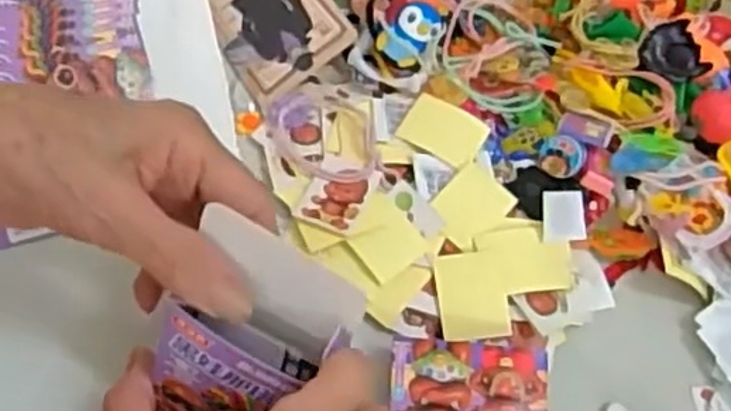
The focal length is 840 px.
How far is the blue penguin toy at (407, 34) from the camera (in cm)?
44.1
